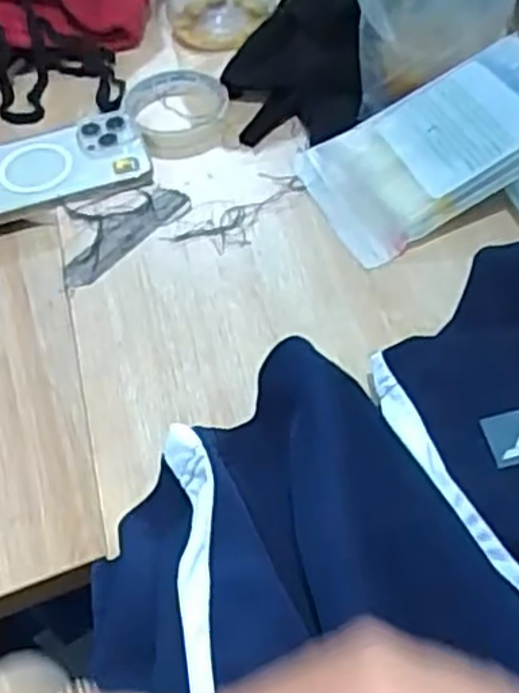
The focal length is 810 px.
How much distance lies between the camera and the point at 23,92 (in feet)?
2.319

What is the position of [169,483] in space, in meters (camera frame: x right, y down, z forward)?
(-0.044, 0.069, 0.403)

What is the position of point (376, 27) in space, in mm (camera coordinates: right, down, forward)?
(84, -227, 582)

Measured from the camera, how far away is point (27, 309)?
22.28 inches

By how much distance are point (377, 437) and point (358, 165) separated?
21.4 centimetres

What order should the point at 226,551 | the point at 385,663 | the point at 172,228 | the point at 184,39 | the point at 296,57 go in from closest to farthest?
the point at 385,663, the point at 226,551, the point at 172,228, the point at 296,57, the point at 184,39

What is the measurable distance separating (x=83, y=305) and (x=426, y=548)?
256mm

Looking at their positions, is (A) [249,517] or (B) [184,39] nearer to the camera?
(A) [249,517]

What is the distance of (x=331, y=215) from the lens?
0.515m

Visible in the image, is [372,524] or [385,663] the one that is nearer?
[385,663]

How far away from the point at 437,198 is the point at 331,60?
221 mm

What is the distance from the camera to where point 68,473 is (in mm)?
468

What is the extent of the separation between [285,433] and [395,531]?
0.071 m

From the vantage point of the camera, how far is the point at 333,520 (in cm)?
37.6

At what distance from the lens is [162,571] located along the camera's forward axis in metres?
0.359

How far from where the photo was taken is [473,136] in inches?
19.84

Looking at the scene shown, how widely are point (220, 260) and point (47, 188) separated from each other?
0.167 meters

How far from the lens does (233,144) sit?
646mm

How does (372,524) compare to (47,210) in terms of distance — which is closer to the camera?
(372,524)

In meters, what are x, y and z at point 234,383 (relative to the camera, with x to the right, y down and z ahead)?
(-0.013, 0.021, 0.451)

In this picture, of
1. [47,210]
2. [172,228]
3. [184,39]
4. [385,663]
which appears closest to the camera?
[385,663]

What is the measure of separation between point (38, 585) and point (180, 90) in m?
0.433

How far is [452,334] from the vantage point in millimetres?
428
